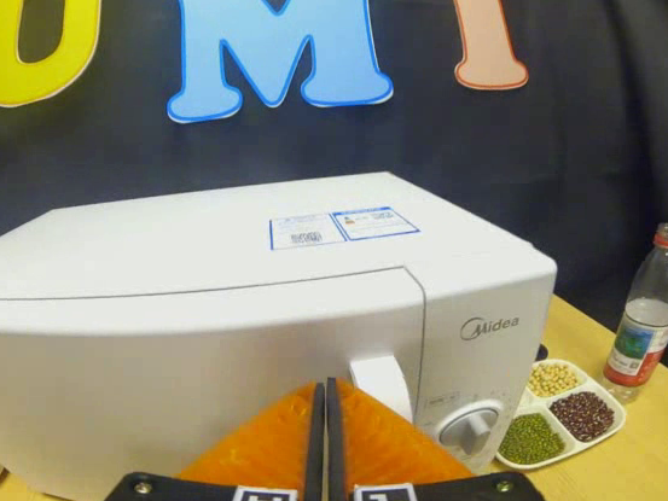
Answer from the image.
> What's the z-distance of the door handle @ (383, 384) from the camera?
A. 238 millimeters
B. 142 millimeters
B.
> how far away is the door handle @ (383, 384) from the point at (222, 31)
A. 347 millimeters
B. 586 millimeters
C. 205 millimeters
B.
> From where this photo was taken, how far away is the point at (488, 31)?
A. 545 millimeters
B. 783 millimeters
A.
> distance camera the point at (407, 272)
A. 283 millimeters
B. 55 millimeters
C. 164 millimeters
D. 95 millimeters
C.
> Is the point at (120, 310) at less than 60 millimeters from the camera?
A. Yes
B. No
B.
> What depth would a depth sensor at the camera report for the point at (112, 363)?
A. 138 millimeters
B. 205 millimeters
A.
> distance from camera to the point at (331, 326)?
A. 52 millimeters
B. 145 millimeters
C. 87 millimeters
B.
